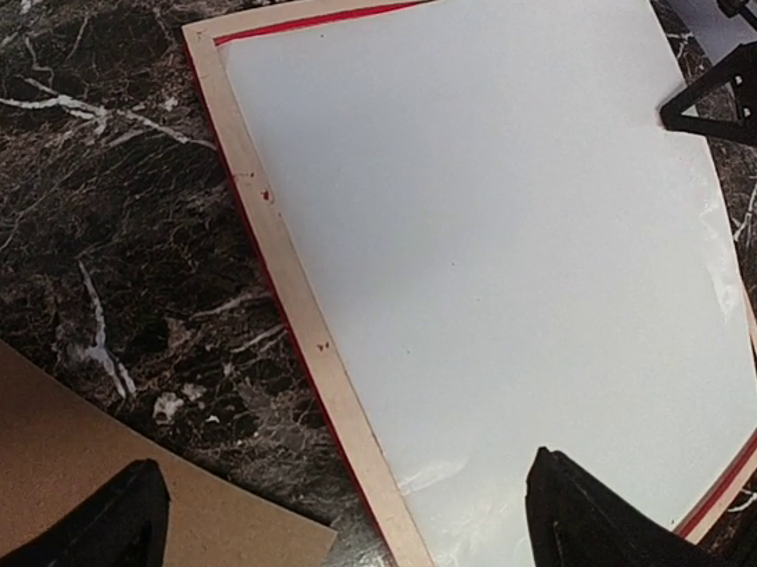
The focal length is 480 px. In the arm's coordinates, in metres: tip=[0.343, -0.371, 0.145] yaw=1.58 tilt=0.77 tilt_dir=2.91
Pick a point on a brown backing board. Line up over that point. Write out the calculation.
Brown backing board: pixel (6, 449)
Where the gripper would land: (285, 436)
Offset right in the image ≈ -0.138 m
Offset up in the image ≈ -0.018 m
Image right, in the arm's axes = (cos(yaw), sin(yaw)) = (cos(1.58), sin(1.58)) = (-0.009, 1.000)
Image up, in the arm's axes = (-sin(yaw), cos(yaw)) = (-1.000, -0.009)
Move = offset right · image right + offset up · image up = -0.138 · (-0.009, 1.000) + (-0.018) · (-1.000, -0.009) = (0.019, -0.138) m
Target = tip + move = (0.343, -0.371) + (0.019, -0.138) = (0.362, -0.509) m
Distance to move = √(0.019² + (-0.138)²) = 0.139 m
Lined up before moving (within 0.02 m)? 0.139 ≥ 0.02, so no
